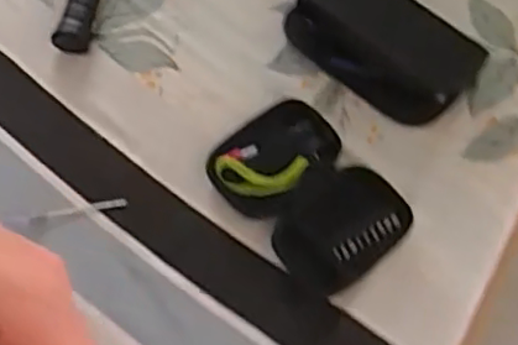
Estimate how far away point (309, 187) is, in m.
0.697
